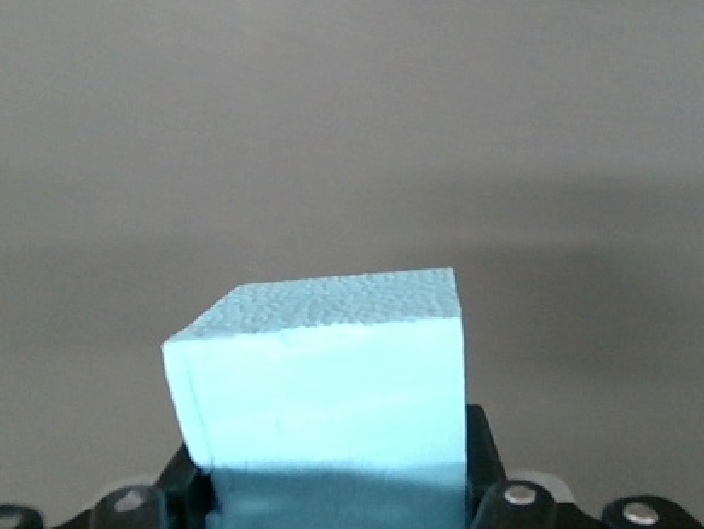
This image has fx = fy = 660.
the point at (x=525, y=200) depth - 14.1 inches.
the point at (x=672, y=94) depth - 13.1 inches.
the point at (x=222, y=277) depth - 15.3 inches.
